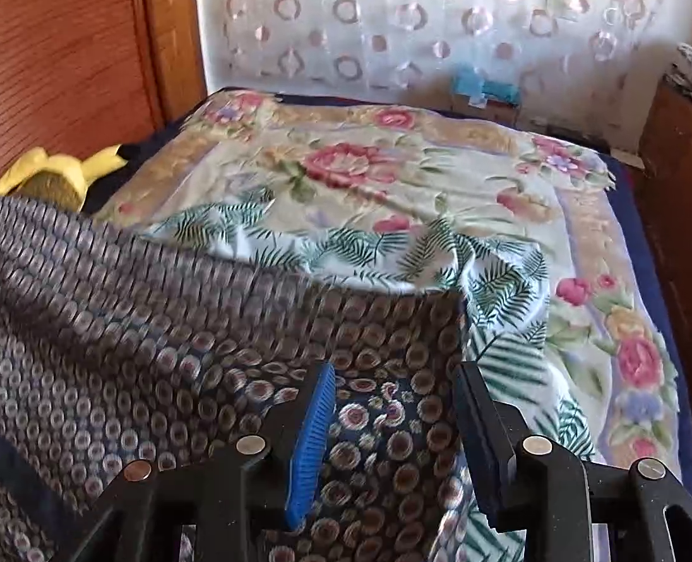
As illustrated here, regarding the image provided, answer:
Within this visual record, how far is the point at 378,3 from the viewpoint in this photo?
1540 millimetres

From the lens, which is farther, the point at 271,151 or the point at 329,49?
the point at 329,49

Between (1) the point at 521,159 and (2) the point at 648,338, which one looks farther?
(1) the point at 521,159

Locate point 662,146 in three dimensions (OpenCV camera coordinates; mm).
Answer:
(1390, -606, 1242)

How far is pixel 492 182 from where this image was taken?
35.64 inches

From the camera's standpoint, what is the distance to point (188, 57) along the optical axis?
186.4 centimetres

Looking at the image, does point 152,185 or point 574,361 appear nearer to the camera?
point 574,361

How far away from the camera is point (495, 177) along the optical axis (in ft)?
3.04

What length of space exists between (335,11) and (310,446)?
6.780 ft

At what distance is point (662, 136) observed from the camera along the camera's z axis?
123.7 cm

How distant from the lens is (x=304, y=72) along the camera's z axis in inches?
74.98

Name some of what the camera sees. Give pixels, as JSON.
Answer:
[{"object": "palm-leaf cloth", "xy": [459, 273]}]

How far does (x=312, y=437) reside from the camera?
0.09 m

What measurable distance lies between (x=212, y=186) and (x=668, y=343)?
106.5 cm

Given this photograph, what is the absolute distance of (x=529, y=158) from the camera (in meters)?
1.00

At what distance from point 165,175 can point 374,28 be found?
4.366 feet

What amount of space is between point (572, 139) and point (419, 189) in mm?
1203

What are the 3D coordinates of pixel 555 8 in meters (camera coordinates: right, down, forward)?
(0.913, -1.260, 1.276)
